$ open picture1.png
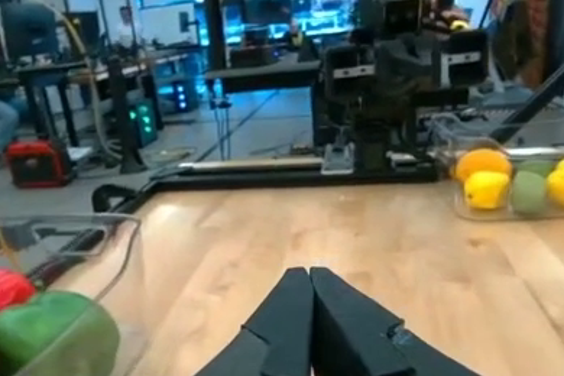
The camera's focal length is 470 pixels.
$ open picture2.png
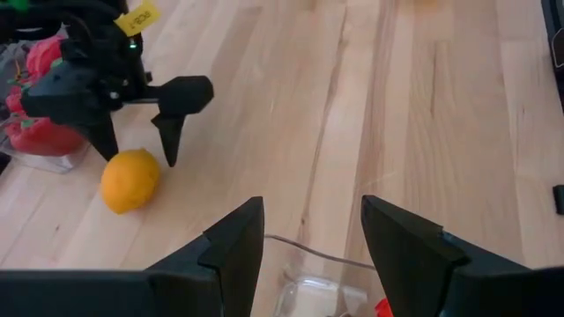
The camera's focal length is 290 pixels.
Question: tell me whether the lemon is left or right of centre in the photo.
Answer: Left.

